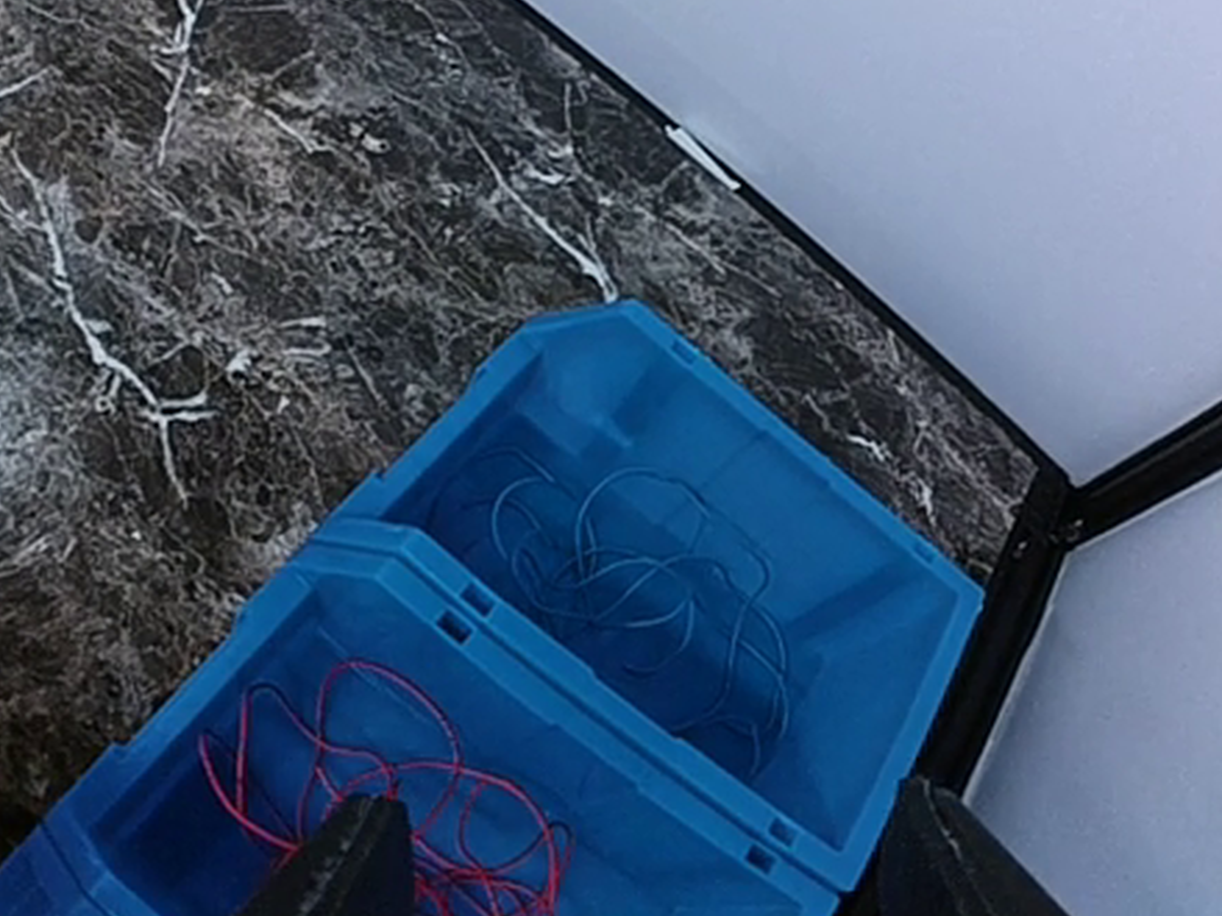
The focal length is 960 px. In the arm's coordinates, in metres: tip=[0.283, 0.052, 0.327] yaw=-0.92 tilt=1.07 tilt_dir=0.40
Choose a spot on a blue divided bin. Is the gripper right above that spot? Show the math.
Blue divided bin: pixel (599, 438)
Where the gripper would land: (342, 870)
Offset right in the image ≈ 0.096 m
Offset up in the image ≈ 0.204 m
Image right, in the arm's axes = (cos(yaw), sin(yaw)) = (cos(-0.92), sin(-0.92)) = (0.606, -0.796)
Image up, in the arm's axes = (-sin(yaw), cos(yaw)) = (0.796, 0.606)
Move = offset right * image right + offset up * image up = 0.096 * (0.606, -0.796) + 0.204 * (0.796, 0.606) = (0.221, 0.047) m
Goal = tip + move = (0.283, 0.052) + (0.221, 0.047) = (0.504, 0.099) m
Distance to move = sqrt(0.221^2 + 0.047^2) = 0.226 m
Lined up (within 0.02 m)? 0.226 >= 0.02, so no
